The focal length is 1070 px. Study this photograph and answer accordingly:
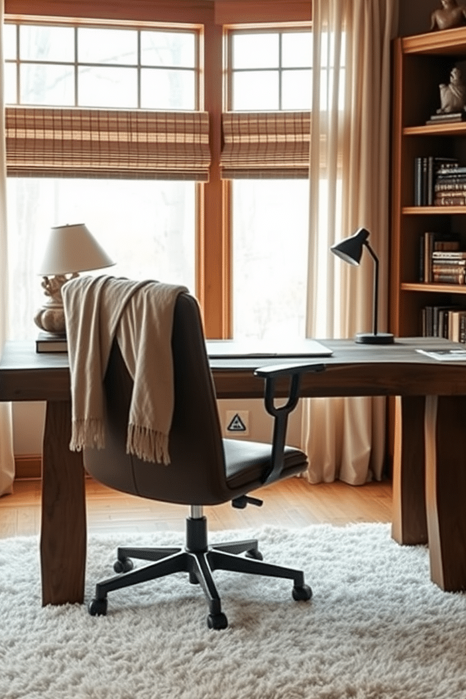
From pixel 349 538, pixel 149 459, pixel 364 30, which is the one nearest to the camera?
pixel 149 459

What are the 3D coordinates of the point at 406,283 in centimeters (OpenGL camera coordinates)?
(84, 32, -512)

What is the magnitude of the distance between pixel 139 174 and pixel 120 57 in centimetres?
59

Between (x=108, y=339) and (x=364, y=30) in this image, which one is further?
(x=364, y=30)

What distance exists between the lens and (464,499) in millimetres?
3549

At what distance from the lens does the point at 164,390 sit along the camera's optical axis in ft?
9.88

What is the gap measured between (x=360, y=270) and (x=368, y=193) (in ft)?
1.21

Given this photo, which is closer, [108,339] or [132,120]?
[108,339]

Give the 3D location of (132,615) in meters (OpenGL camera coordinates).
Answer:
(-0.30, -0.81, -3.29)

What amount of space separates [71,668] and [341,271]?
105 inches

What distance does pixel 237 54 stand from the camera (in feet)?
17.3

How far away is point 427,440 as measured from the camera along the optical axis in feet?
11.7

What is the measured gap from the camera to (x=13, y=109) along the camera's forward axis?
4.94 m

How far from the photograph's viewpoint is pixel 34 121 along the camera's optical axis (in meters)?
4.97

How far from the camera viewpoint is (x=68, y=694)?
277 cm

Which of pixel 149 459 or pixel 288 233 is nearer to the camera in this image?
pixel 149 459

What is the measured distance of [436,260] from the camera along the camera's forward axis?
503 centimetres

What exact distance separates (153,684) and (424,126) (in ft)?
10.2

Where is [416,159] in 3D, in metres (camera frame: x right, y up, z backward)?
(0.88, 0.91, -5.08)

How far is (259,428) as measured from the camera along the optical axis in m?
5.38

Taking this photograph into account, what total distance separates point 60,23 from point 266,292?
166 cm

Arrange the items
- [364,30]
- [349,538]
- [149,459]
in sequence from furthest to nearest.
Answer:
[364,30] → [349,538] → [149,459]

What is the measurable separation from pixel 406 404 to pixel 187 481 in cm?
114
